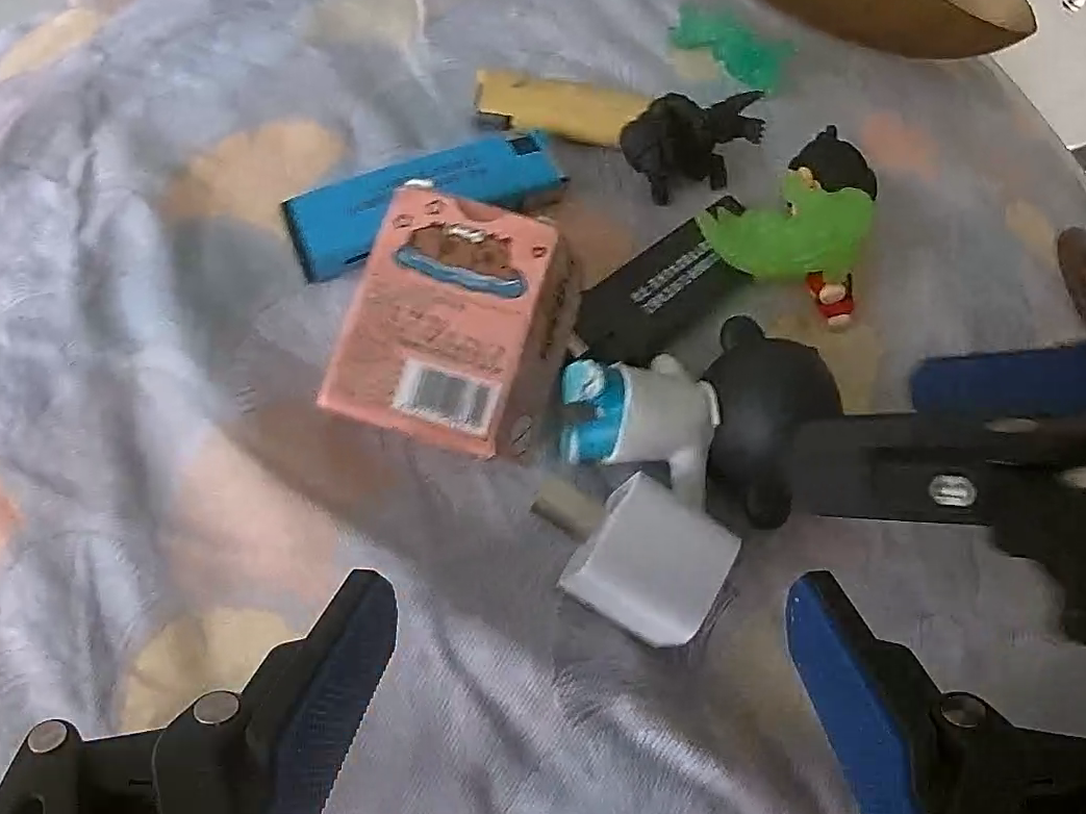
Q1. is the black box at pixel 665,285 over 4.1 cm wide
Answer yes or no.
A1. No.

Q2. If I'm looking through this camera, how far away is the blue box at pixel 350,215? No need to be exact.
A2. ~15 cm.

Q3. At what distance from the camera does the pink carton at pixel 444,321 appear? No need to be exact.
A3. ~14 cm.

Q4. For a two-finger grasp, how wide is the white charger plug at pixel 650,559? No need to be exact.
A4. ~3 cm.

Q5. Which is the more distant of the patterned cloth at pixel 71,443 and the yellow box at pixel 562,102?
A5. The yellow box.

